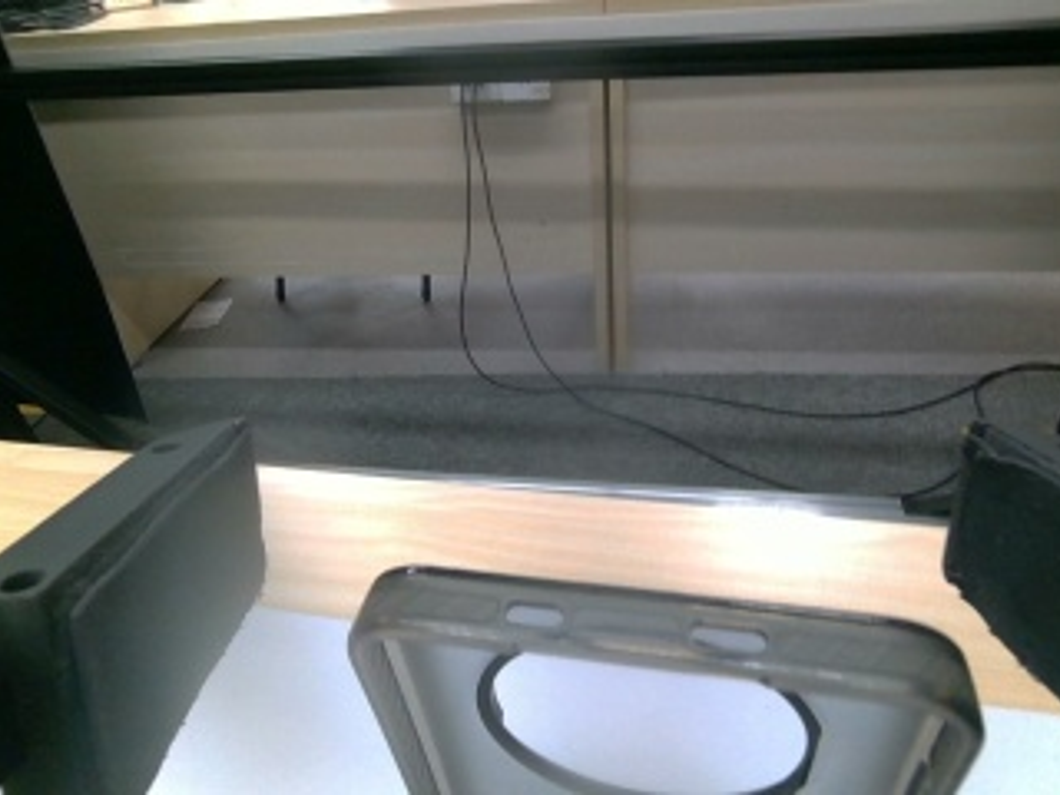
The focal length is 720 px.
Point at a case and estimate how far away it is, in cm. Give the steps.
Pixel: (859, 680)
Endpoints: (362, 680), (968, 680)
Apparent size = 968 - 362 = 606 px
Physical size ~ 7.7 cm
Distance = focal length * physical size / apparent size = 720 * 7.7 / 606 = 9.1 cm
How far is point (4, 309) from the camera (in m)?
1.253
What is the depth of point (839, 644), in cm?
8.6
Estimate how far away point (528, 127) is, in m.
1.257
